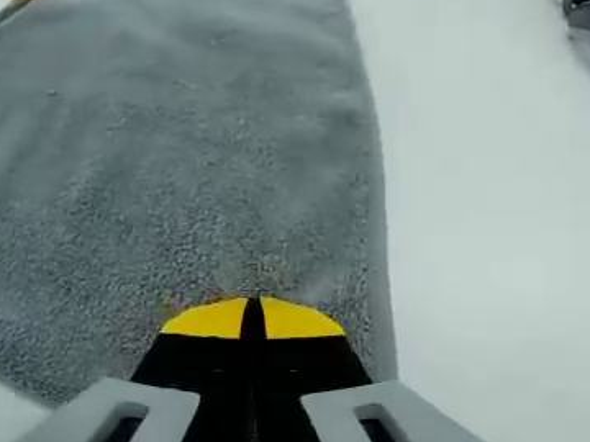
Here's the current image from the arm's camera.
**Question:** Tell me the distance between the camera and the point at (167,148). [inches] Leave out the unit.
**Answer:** 5.8

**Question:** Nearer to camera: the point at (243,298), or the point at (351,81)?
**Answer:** point at (243,298)

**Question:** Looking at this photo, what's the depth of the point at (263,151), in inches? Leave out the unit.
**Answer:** 6.0

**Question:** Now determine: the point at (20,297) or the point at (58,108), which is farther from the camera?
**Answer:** point at (58,108)

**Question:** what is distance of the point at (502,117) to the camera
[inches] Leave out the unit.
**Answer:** 7.6

